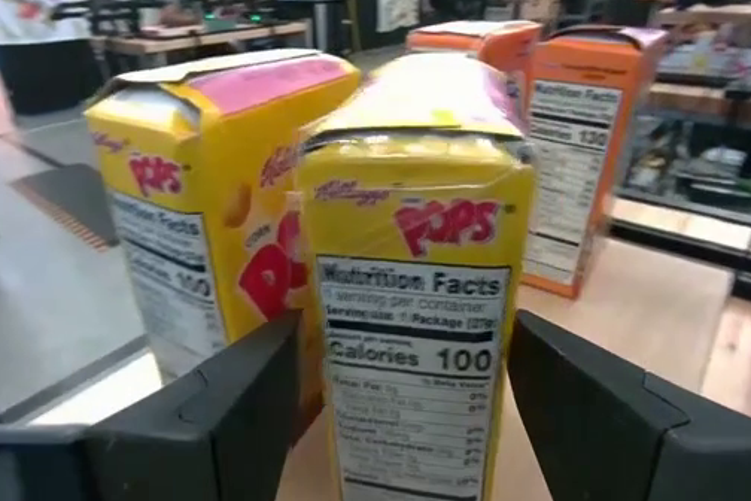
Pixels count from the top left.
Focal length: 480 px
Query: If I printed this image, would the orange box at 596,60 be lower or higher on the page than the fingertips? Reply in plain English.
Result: In the image, the orange box at 596,60 appears higher than the fingertips.
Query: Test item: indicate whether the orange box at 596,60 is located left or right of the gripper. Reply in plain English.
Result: From what I can see, right.
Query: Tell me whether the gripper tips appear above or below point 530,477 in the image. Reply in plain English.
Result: In the image, the gripper tips are above point 530,477.
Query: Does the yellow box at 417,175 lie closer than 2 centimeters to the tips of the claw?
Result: No.
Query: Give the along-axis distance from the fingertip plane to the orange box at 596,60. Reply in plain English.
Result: The orange box at 596,60 is 11.1 centimeters ahead.
